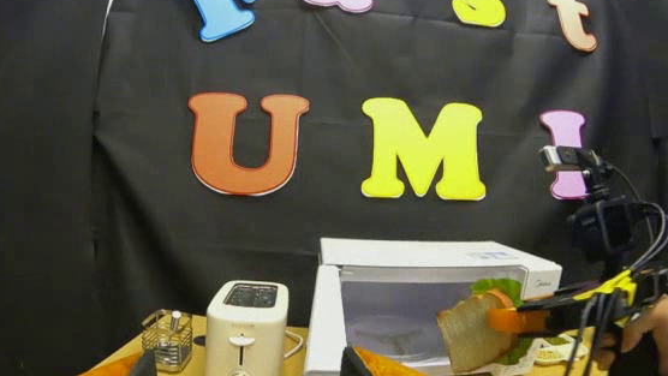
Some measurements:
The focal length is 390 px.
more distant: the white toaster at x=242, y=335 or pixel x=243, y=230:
Pixel x=243, y=230.
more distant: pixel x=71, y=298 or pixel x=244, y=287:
Pixel x=71, y=298.
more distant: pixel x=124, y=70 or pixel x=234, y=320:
Pixel x=124, y=70.
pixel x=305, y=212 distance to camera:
36.3 inches.
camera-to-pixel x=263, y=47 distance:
36.7 inches.
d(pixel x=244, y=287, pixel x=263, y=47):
27.3 inches.
